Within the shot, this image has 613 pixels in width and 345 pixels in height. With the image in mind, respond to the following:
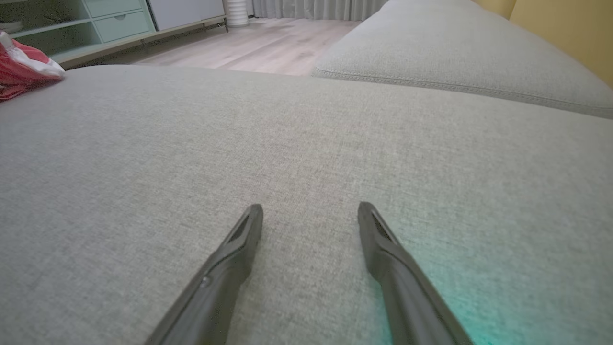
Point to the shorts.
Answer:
(18, 72)

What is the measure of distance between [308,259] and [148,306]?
0.200ft

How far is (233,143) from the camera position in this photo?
0.155 m

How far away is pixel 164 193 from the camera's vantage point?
0.124 m

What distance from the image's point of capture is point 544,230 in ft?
0.329

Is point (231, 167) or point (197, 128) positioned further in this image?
point (197, 128)

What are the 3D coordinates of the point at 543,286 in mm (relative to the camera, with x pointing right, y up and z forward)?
(87, -35, 83)

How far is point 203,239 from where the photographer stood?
0.336 feet

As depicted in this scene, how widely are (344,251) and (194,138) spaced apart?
12.9cm

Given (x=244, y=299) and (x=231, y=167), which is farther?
(x=231, y=167)

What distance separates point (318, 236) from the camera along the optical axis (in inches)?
3.98

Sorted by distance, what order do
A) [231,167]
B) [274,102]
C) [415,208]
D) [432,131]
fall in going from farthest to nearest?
[274,102]
[432,131]
[231,167]
[415,208]

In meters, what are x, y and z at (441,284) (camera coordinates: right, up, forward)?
(0.049, -0.034, 0.085)

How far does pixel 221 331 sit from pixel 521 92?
19.76 inches

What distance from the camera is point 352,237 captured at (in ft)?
0.329

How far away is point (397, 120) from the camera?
0.173 meters

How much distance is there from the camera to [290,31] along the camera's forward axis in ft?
8.353

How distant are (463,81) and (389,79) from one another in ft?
0.383
